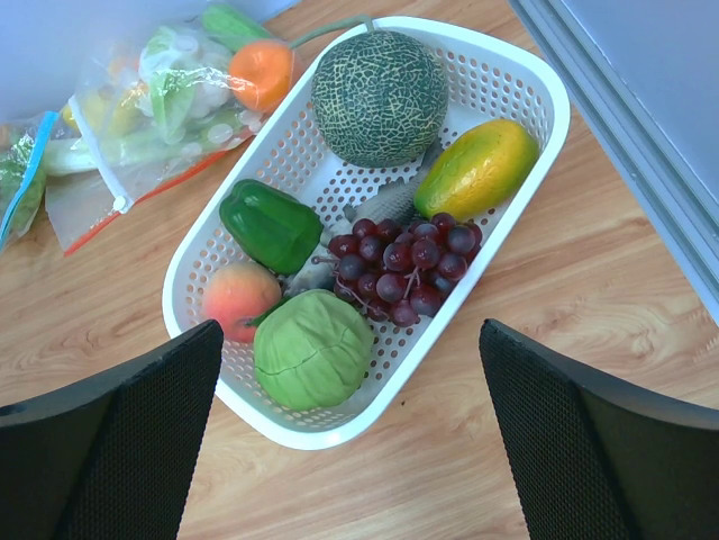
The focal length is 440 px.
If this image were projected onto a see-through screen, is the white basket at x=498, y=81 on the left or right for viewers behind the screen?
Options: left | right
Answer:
left
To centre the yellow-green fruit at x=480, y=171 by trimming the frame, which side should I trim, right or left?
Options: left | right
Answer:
left
